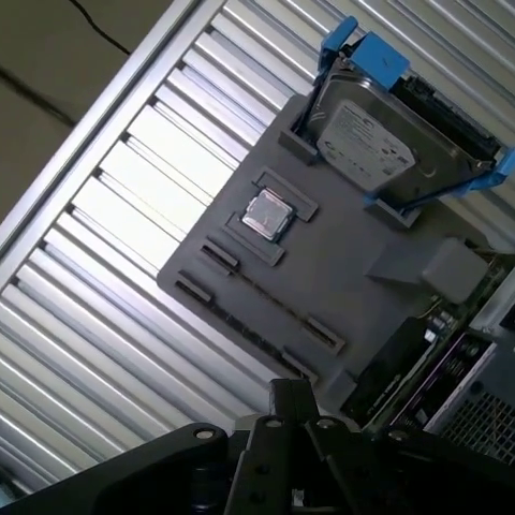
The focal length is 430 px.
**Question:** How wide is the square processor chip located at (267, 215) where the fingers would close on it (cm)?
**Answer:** 3.6

